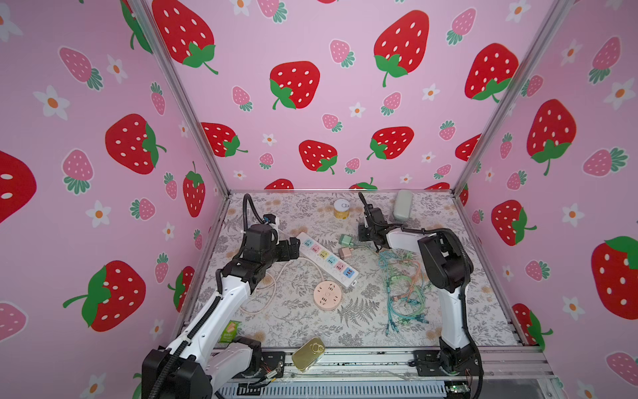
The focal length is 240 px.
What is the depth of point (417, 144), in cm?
108.4
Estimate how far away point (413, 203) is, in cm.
119.1
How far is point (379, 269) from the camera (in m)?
0.970
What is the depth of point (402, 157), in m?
1.124
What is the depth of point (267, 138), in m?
1.053
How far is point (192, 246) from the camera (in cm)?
101.7
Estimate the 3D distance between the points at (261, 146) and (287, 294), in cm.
64.2
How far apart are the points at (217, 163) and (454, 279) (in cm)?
106.8
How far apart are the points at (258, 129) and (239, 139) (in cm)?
10.2
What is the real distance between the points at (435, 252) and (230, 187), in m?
1.046
